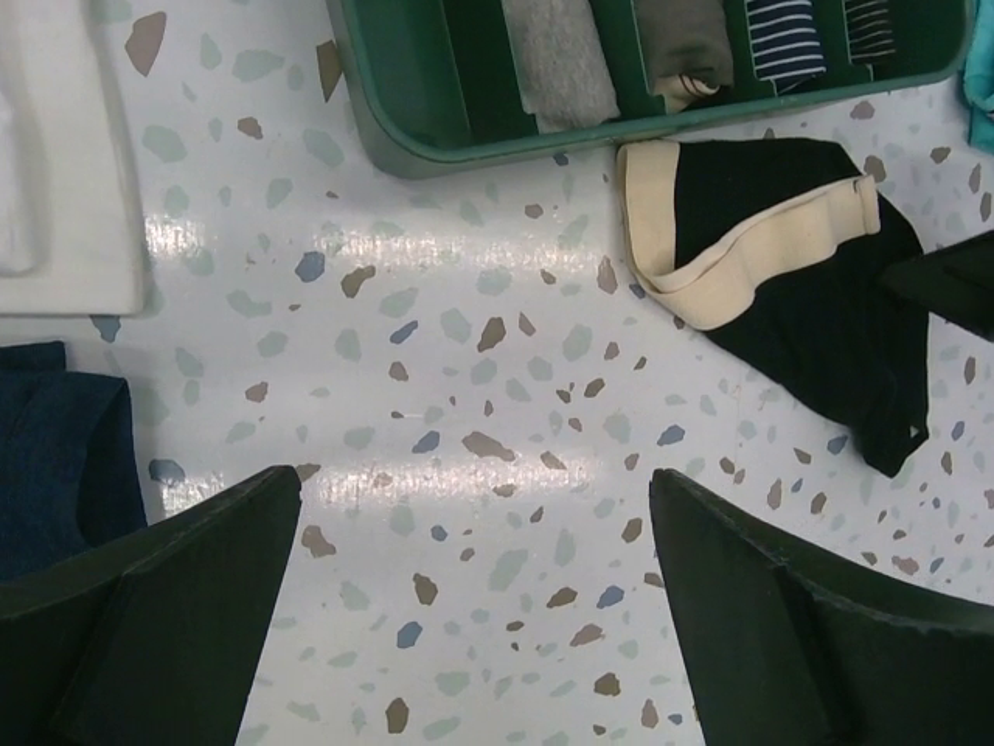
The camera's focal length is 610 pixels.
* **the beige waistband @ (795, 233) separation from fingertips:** 0.297 m
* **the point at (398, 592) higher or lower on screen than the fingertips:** lower
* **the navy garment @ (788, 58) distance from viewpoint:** 0.290 m
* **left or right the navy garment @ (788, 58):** right
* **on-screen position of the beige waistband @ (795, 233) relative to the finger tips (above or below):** above
